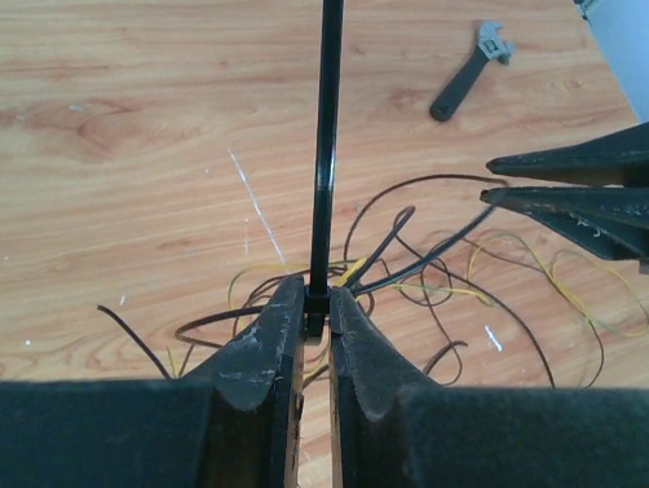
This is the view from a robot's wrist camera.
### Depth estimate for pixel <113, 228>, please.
38 cm.

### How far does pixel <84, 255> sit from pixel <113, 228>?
3 cm.

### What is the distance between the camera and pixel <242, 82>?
46 cm.

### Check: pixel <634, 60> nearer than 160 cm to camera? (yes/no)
Yes.

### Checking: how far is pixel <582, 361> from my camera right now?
50 cm.

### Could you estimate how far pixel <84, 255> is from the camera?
36 cm.

